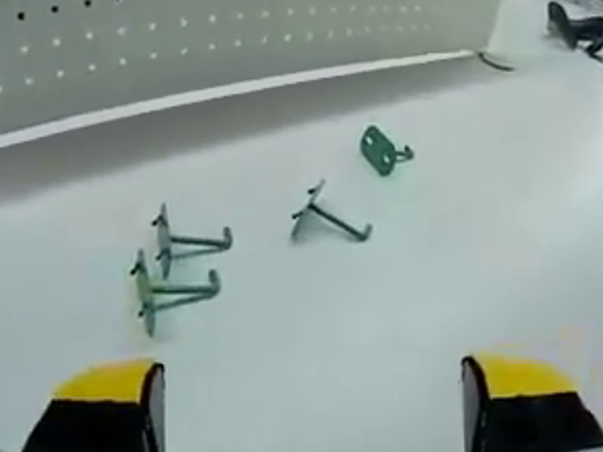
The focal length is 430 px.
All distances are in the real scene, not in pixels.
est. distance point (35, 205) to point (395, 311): 22.8 cm
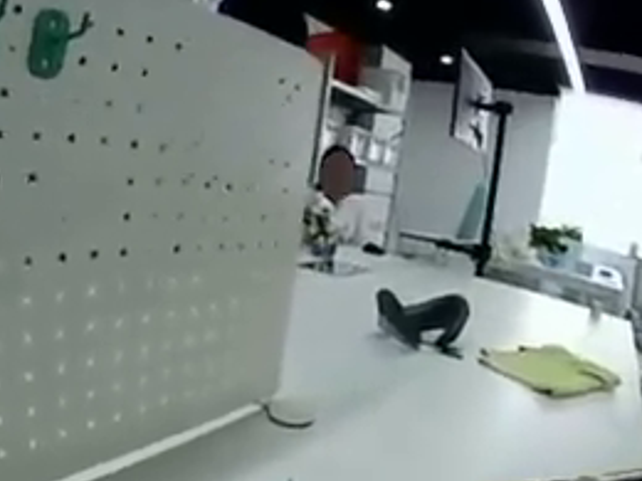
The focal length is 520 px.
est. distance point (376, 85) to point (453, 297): 434.8 cm
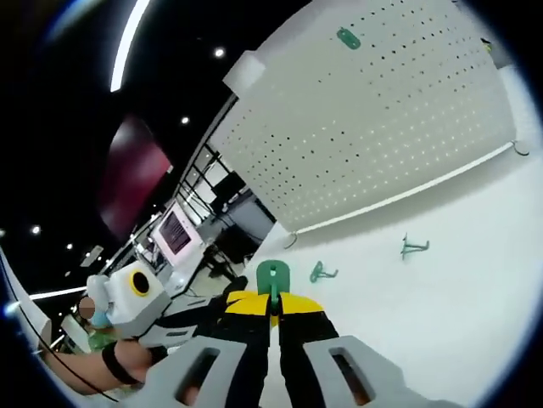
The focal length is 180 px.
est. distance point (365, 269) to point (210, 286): 308.8 cm
